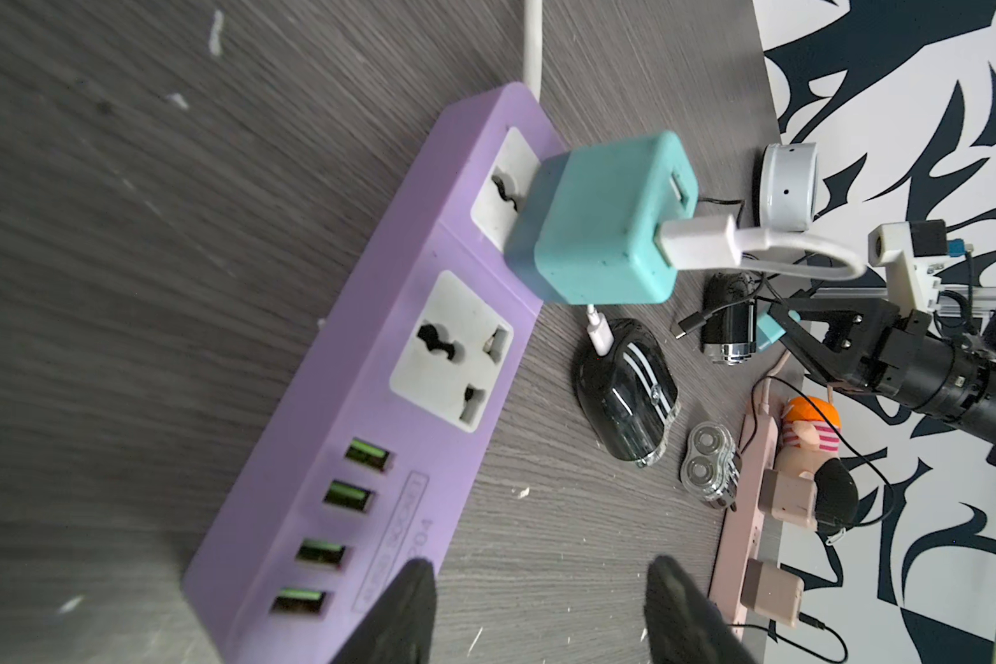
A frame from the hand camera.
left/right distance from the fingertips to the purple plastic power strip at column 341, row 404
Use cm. left by 4.3 cm
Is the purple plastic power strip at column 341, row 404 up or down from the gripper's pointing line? up
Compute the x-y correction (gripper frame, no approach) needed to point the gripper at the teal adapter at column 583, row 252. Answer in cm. right by 1.3 cm / up by 5.7 cm
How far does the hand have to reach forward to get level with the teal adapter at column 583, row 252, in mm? about 46 mm
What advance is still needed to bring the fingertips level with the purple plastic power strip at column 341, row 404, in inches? about 0.7 in
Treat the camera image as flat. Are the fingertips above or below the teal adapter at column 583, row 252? below
